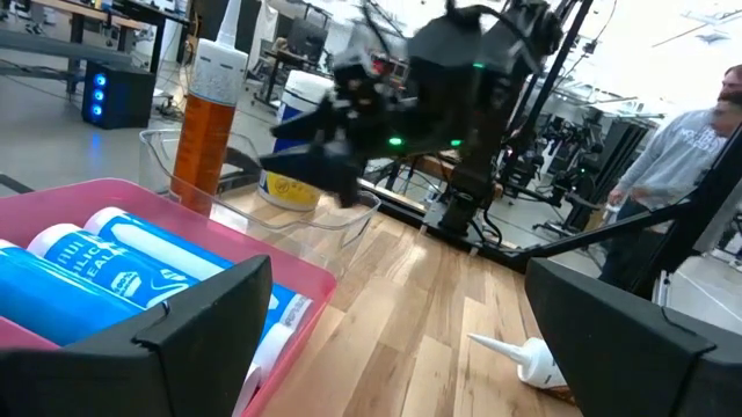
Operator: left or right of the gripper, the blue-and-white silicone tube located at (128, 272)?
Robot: Left.
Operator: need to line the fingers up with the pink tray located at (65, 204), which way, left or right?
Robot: Should be left.
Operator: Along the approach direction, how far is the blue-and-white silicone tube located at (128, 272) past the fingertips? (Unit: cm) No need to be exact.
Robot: 16 cm in the pointing direction.
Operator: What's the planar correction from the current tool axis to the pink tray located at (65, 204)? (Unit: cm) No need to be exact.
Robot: You'd move 29 cm left and 5 cm down.
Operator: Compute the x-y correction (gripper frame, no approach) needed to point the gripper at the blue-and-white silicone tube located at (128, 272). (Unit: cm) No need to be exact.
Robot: Go 20 cm left and 9 cm down.
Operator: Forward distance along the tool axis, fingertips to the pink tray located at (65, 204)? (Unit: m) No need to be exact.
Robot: Roughly 0.21 m ahead of the tips.
